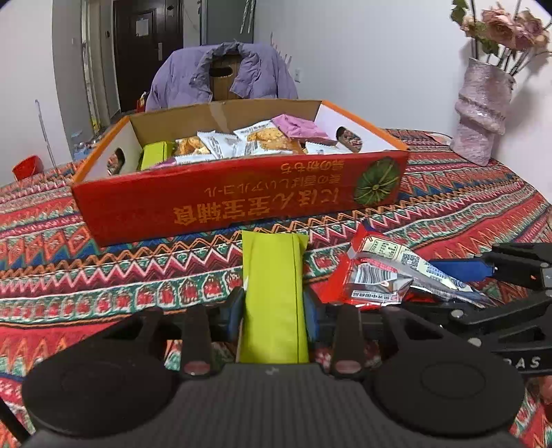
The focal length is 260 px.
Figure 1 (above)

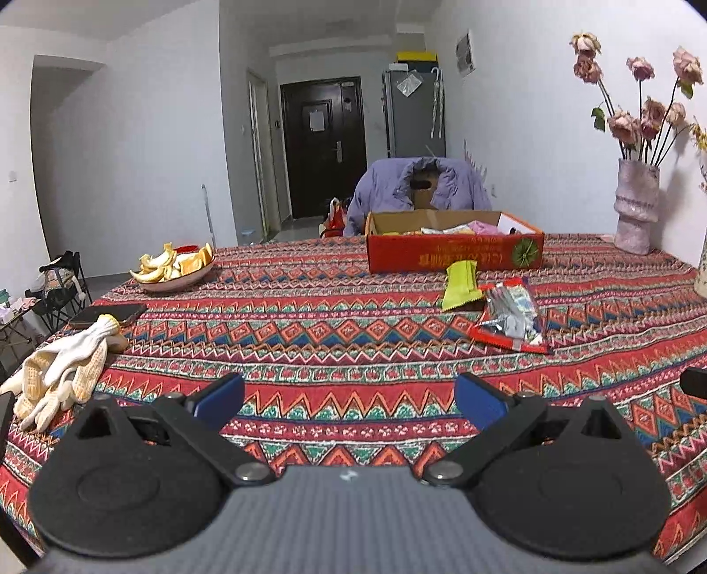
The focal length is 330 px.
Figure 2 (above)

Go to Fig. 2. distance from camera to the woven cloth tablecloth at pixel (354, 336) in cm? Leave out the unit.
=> 40
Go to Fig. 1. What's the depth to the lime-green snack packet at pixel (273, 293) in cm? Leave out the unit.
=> 14
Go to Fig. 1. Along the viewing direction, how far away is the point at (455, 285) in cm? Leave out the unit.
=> 15
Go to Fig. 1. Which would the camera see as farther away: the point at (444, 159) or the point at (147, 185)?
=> point at (444, 159)
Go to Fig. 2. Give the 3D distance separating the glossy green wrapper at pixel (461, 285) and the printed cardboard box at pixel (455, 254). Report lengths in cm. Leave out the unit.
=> 13
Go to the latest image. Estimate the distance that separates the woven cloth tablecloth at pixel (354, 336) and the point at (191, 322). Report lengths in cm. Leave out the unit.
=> 25
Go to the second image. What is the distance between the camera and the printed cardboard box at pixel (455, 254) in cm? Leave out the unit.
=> 55
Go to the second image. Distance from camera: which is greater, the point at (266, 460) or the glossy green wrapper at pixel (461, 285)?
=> glossy green wrapper at pixel (461, 285)
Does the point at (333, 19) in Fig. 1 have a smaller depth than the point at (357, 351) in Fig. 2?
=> No.
